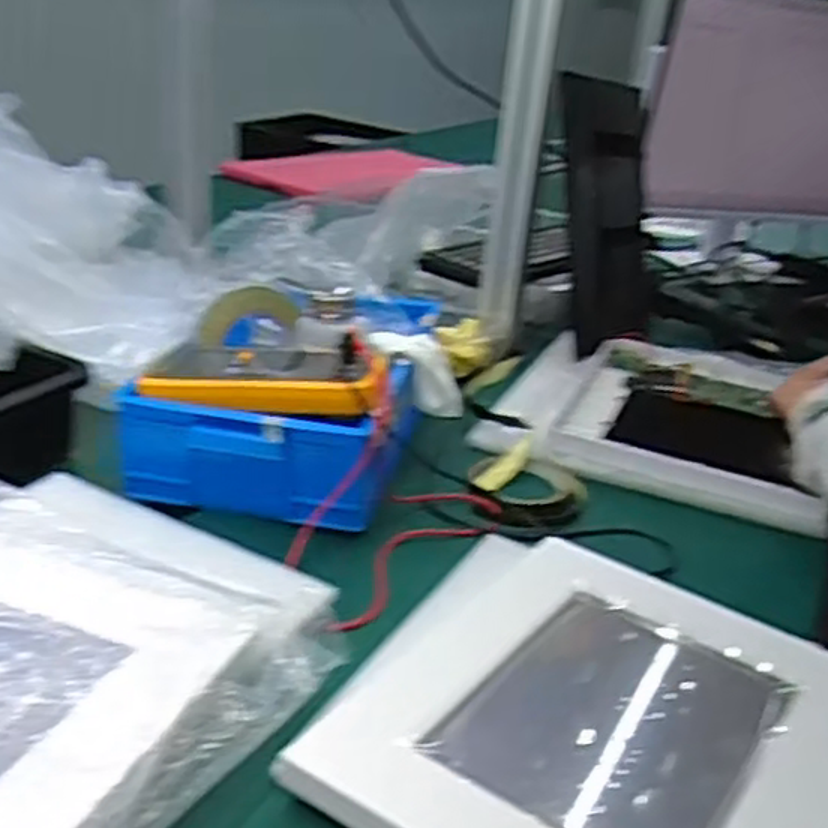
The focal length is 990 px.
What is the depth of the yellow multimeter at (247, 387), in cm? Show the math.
Endpoints: (135, 383), (383, 383)
Real size ≈ 18.6 cm
Size in the image = 383 - 135 = 248 px
Distance from the camera = focal length × real size / size in the image = 990 × 18.6 / 248 = 74.2 cm
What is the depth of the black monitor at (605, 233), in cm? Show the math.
Endpoints: (578, 73), (591, 355)
Real size ≈ 32.5 cm
Size in the image = √((591 - 578)² + (355 - 73)²) = 282 px
Distance from the camera = focal length × real size / size in the image = 990 × 32.5 / 282 = 114.1 cm
